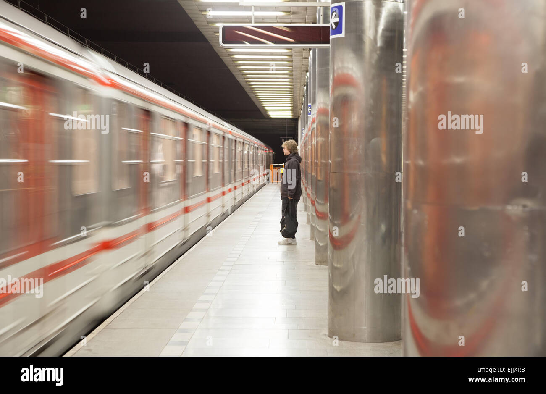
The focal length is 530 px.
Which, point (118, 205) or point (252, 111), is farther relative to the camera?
point (252, 111)

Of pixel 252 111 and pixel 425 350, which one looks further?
pixel 252 111

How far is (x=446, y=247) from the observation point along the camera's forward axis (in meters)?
2.29

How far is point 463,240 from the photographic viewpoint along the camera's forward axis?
224cm

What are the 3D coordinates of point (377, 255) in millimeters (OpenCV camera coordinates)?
(944, 530, 4758)

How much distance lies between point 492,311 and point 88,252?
3741 millimetres

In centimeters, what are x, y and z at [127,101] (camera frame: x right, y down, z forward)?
(-167, -110, 605)

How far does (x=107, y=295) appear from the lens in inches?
217

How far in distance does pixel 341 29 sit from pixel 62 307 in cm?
336

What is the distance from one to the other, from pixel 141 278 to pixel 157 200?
118cm

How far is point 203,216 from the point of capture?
1165cm

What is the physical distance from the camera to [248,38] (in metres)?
6.48

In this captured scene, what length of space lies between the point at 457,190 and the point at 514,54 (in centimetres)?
58

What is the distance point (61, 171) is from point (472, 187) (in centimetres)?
320

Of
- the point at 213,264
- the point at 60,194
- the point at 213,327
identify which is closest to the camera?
the point at 60,194

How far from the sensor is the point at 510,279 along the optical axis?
2162 millimetres

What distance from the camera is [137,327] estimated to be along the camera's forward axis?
16.8 feet

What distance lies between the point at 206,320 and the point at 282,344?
1.04 meters

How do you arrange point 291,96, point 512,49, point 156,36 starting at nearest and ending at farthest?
point 512,49
point 156,36
point 291,96

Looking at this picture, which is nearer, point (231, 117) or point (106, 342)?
point (106, 342)

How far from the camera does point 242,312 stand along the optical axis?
5684mm

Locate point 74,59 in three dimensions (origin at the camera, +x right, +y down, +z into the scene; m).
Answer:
(-1.71, -1.19, 4.54)

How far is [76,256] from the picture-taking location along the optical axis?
4547 mm
